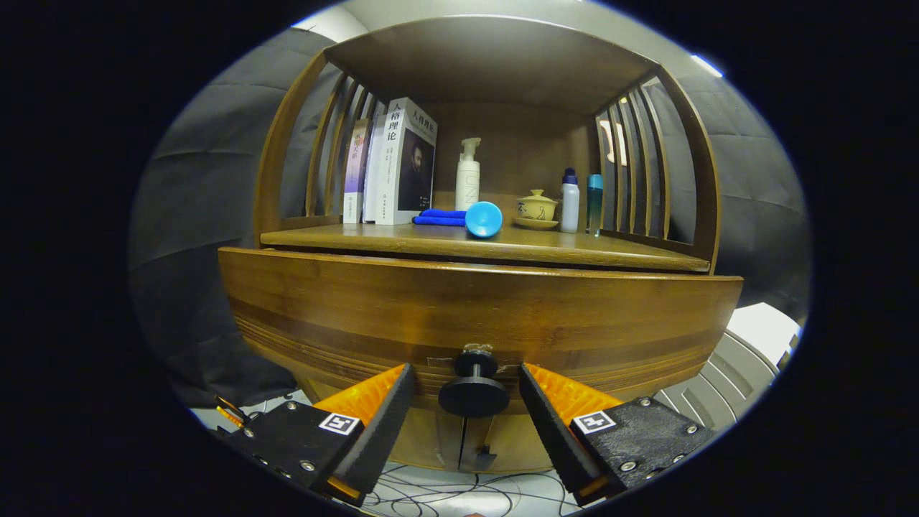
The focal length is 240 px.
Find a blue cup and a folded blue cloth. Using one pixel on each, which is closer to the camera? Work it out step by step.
Blue cup: at (484, 219), depth: about 19.1 cm
Folded blue cloth: at (439, 220), depth: about 37.1 cm
Depths: 19.1 < 37.1
Closer: blue cup
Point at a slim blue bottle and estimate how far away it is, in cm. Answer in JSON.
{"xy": [594, 203], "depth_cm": 40.7}
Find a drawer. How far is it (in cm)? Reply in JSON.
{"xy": [481, 317], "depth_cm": 13.3}
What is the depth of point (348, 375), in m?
0.155
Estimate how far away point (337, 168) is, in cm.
34.2
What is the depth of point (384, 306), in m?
0.137
